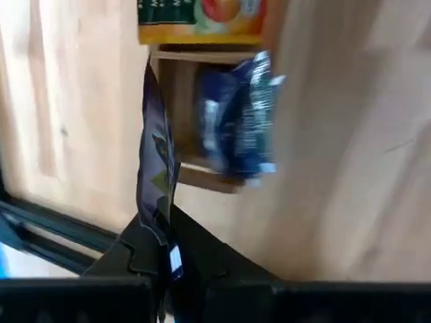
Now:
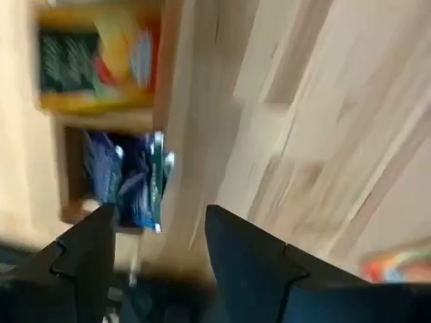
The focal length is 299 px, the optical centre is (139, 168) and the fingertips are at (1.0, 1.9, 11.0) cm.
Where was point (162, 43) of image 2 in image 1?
out of view
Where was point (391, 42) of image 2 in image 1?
out of view
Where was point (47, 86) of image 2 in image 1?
[145, 20]
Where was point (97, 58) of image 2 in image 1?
out of view
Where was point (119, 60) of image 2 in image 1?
out of view
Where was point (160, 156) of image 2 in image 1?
[266, 80]
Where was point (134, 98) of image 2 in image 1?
[238, 37]
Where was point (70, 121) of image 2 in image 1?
[168, 55]
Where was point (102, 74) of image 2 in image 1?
[206, 3]
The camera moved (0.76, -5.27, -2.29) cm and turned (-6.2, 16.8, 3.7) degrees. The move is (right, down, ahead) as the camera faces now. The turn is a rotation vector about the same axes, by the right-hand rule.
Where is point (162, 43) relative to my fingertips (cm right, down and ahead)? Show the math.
In image 1: out of view, so can't triangulate
Depth by eye ≈ 18.6 cm
Right of the camera = (x - centre x) * depth / focal length = (162 - 139) * 18.6 / 299 = 1.4 cm
Down from the camera = (y - centre y) * depth / focal length = (43 - 168) * 18.6 / 299 = -7.8 cm
From the fingertips = (right, down, depth) - fingertips = (1.4, -7.8, 18.6) - (1.0, 1.9, 11.0) = (0.4, -9.7, 7.6) cm
If I closed now, would that point be between the fingertips? no
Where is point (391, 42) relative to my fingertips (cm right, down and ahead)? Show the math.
In image 1: out of view, so can't triangulate
Depth by eye ≈ 19.1 cm
Right of the camera ≈ 16.4 cm
Down from the camera ≈ -8.2 cm
From the fingertips = (right, down, depth) - fingertips = (16.4, -8.2, 19.1) - (1.0, 1.9, 11.0) = (15.4, -10.1, 8.1) cm
If I closed now, would that point be between the fingertips? no
